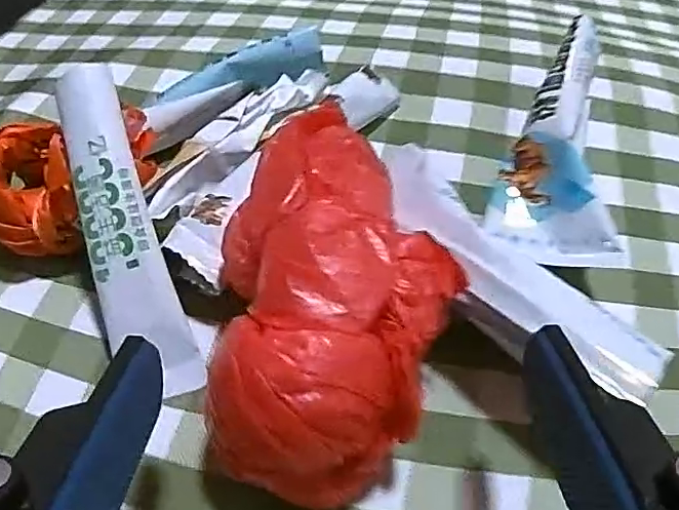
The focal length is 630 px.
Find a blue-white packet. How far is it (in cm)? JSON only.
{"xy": [260, 63], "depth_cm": 22.6}
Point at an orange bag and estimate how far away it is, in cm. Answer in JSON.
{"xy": [32, 216], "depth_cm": 16.4}
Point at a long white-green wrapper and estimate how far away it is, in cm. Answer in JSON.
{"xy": [134, 290], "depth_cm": 14.8}
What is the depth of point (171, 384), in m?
0.144
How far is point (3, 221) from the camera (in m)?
0.162
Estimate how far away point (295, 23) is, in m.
0.281
